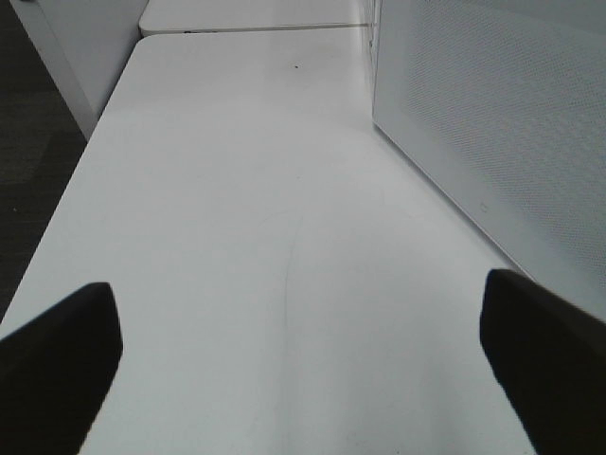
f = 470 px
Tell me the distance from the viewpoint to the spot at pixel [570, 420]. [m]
0.088 m.
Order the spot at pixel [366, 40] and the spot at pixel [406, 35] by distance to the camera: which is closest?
The spot at pixel [406, 35].
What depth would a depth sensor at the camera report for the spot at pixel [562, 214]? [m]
0.332 m.
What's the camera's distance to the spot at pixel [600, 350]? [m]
0.081 m.
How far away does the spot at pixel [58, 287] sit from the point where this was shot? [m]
0.432 m.
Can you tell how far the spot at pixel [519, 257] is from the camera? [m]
0.402 m.
